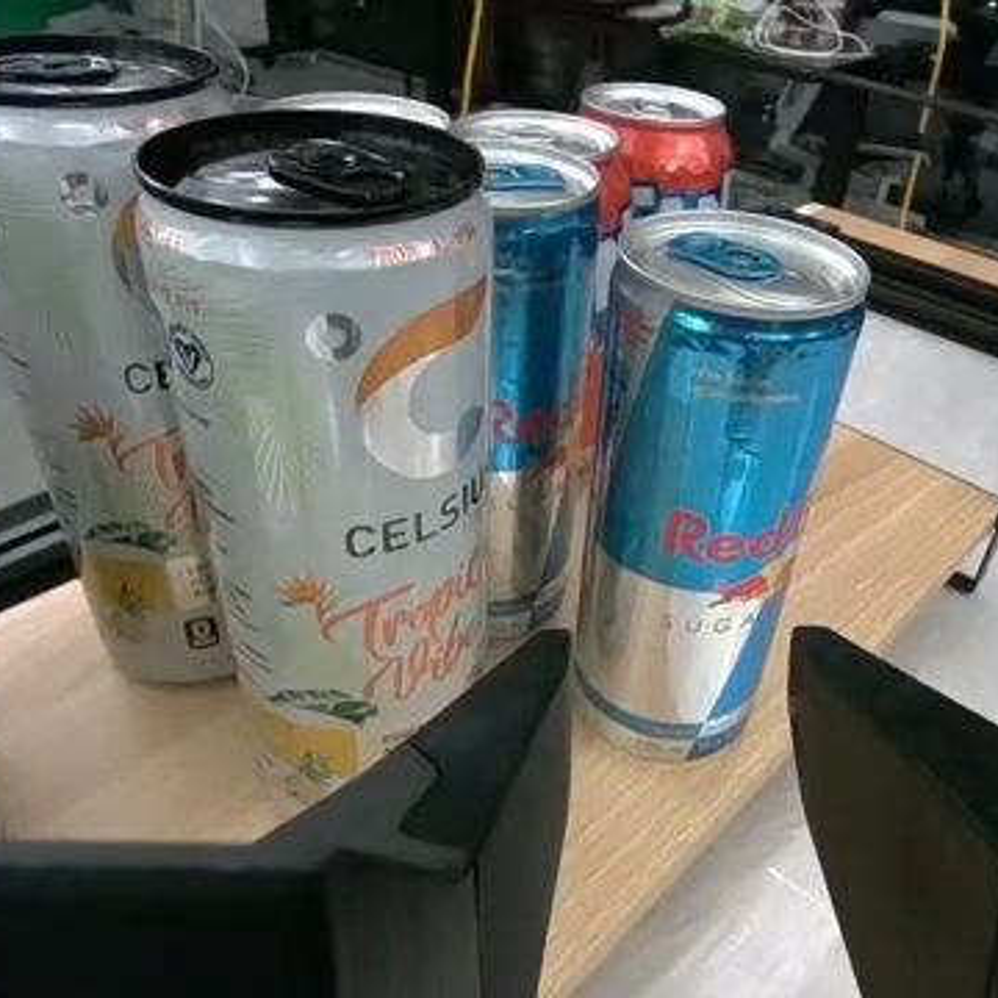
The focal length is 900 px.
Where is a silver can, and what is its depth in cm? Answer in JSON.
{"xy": [317, 223], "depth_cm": 12.3}
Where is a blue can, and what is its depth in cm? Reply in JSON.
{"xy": [539, 178], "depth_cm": 20.3}
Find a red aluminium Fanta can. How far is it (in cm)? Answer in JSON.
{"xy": [669, 120], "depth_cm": 30.2}
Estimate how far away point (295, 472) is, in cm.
14.4
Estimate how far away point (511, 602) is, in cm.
24.7
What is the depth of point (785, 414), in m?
0.173
